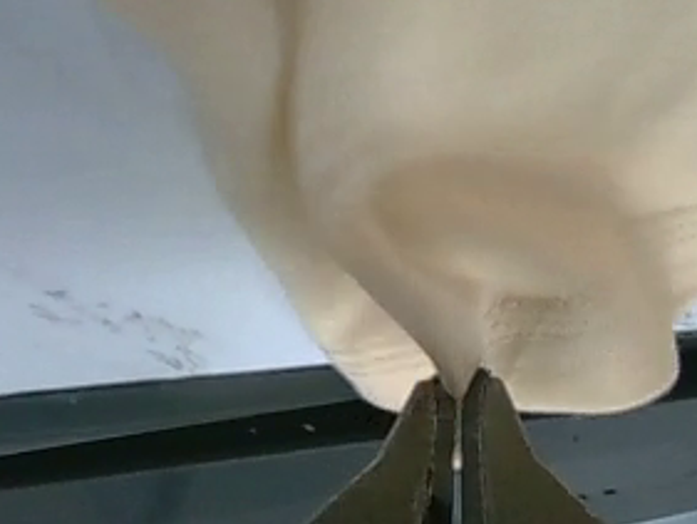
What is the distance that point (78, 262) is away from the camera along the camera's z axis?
146mm

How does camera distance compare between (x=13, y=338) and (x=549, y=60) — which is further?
(x=13, y=338)

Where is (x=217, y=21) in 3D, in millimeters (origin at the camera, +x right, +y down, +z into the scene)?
(-14, -25, 105)

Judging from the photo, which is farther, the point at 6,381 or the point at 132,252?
the point at 6,381

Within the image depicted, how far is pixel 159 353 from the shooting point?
176 mm

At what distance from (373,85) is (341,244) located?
29 mm

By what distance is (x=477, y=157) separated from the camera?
0.430 feet

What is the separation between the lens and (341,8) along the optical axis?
103 mm

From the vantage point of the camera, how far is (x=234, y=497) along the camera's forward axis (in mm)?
239

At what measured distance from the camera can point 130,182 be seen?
0.436ft

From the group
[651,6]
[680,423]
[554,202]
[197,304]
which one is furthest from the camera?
[680,423]

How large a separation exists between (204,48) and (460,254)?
5.0 cm

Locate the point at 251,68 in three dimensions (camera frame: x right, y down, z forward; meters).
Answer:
(-0.011, -0.022, 0.113)

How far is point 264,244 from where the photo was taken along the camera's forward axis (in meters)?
0.144

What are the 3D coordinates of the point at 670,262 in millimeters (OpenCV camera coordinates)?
(55, 0, 162)

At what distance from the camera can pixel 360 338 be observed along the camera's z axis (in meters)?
0.161

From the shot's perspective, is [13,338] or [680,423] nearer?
[13,338]

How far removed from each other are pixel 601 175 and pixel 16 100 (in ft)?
0.260

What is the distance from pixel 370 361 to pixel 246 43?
72 mm

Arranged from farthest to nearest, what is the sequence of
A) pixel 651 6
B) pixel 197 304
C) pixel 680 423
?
pixel 680 423 > pixel 197 304 > pixel 651 6

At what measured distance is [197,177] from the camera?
135 mm

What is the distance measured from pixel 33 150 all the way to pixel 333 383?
104 millimetres

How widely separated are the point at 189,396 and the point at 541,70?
0.352 ft
